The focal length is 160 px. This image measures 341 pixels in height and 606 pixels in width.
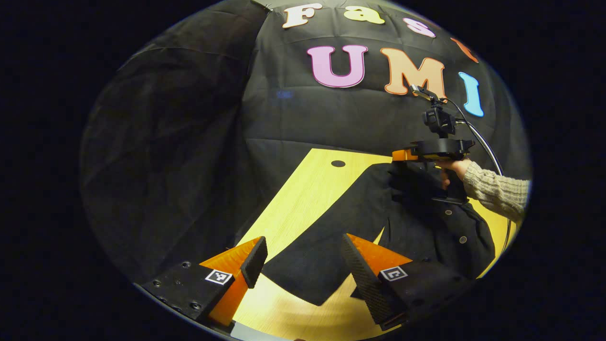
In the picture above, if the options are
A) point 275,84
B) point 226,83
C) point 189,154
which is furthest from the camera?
point 275,84

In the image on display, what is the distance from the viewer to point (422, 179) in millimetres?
358

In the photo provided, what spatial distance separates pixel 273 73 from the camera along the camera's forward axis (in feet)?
2.090

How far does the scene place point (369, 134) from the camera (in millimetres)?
638

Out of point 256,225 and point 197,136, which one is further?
point 197,136

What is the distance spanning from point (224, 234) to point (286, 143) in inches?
24.52

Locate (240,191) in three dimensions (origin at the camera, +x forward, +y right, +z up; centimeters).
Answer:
(76.6, -34.0, -13.0)

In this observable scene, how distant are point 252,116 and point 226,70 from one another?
1.103 ft

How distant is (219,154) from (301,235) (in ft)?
1.767

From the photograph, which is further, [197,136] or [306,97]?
[306,97]

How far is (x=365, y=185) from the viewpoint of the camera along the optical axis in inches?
14.88

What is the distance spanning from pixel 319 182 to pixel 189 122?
502mm

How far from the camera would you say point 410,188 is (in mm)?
326

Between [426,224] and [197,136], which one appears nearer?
[426,224]

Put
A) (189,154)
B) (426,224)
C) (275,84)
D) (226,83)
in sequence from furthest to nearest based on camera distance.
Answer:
(275,84) → (226,83) → (189,154) → (426,224)

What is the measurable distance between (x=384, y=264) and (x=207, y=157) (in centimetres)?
63.7

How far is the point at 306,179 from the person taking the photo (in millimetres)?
439

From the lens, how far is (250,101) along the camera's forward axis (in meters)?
0.708

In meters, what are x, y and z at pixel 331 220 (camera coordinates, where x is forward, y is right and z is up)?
(0.286, 0.057, -0.115)

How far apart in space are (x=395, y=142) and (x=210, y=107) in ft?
2.727

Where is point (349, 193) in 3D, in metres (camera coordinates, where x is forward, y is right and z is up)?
(0.356, 0.115, -0.063)

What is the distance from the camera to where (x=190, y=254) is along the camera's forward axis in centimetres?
38.5

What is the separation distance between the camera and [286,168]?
2.768 ft
